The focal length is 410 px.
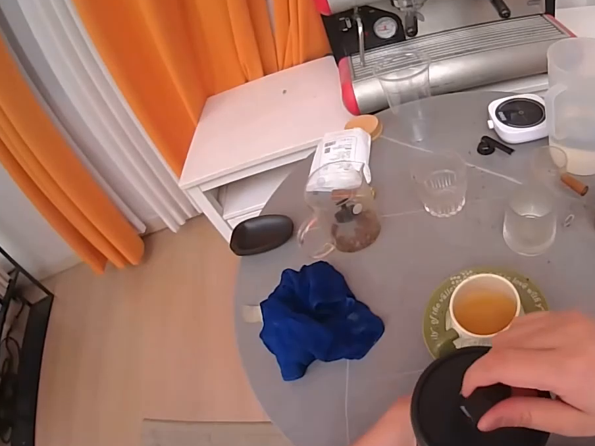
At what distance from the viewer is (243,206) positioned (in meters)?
1.237

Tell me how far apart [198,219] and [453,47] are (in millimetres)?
1361

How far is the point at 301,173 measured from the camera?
78.5 cm

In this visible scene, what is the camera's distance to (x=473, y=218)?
0.591 metres

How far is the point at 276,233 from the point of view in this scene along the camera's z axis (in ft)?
2.310

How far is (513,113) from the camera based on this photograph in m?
0.641

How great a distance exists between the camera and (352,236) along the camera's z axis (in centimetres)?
64.4

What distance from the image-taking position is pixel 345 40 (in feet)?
3.167

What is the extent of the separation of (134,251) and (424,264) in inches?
63.76

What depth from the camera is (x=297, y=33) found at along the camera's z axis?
4.073ft

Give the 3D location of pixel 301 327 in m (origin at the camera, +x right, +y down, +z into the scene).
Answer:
(0.001, 0.133, 0.513)

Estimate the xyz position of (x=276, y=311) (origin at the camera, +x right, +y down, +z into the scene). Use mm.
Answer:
(-32, 117, 542)

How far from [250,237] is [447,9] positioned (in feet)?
2.678

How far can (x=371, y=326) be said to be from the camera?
0.534m

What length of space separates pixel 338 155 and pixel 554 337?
61.6 cm

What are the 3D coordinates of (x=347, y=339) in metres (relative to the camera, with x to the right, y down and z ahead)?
(0.061, 0.153, 0.521)

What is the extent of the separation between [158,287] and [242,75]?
0.919 meters

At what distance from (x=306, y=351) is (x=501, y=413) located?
35.8 cm
